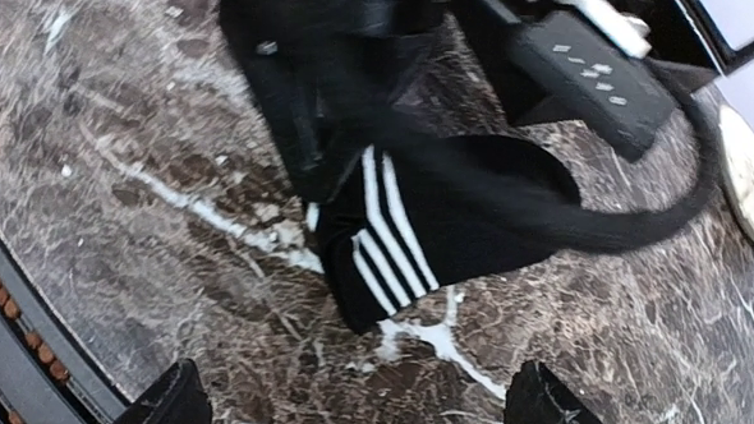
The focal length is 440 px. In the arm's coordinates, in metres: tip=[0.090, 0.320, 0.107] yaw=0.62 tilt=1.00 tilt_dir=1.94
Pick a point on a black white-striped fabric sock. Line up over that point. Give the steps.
Black white-striped fabric sock: at (399, 239)
Where the gripper would land: (270, 383)
Gap right in the picture ≈ 0.056 m
Gap up in the picture ≈ 0.066 m
Picture right, in the arm's axes = (cos(yaw), sin(yaw)) = (cos(0.62), sin(0.62)) = (0.814, 0.581)
Picture up, in the arm's axes = (-sin(yaw), cos(yaw)) = (-0.581, 0.814)
Move = gap right × picture right + gap up × picture up = 0.056 × (0.814, 0.581) + 0.066 × (-0.581, 0.814) = (0.007, 0.086) m
Goal = tip + move = (0.090, 0.320) + (0.007, 0.086) = (0.097, 0.406) m
Distance to move = √(0.007² + 0.086²) = 0.086 m
Lined up before the move (within 0.02 m)? 0.086 ≥ 0.02, so no
